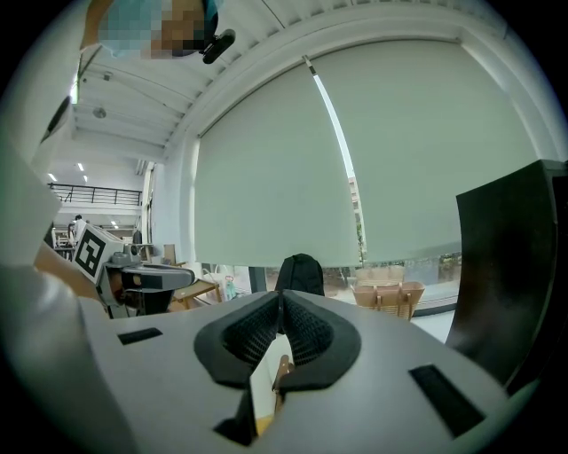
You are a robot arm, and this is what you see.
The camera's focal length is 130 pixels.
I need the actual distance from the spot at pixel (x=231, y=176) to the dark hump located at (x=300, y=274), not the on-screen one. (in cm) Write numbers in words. One hundred three centimetres
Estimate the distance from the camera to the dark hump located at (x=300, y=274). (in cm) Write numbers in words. Seventy-one centimetres
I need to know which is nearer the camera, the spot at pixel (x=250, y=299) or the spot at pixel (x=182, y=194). The spot at pixel (x=250, y=299)
